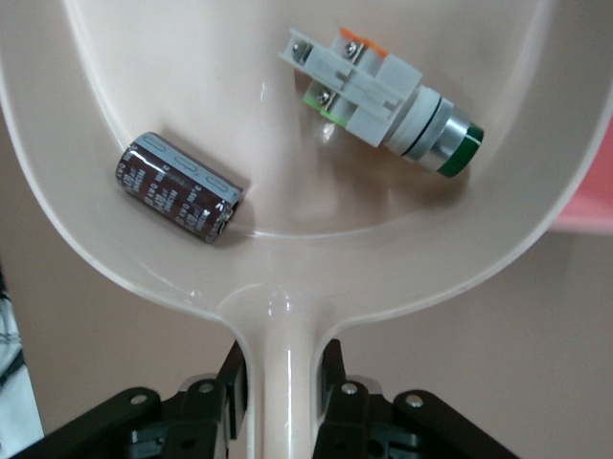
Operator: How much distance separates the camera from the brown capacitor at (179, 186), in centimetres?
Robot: 18.9 centimetres
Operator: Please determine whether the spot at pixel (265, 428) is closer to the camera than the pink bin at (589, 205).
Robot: yep
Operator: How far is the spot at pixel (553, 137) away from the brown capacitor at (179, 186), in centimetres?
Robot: 17.5 centimetres
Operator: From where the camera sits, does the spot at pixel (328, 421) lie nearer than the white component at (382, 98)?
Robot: yep
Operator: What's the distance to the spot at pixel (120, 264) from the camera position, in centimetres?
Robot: 15.8 centimetres
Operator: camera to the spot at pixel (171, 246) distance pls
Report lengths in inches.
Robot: 7.4 inches
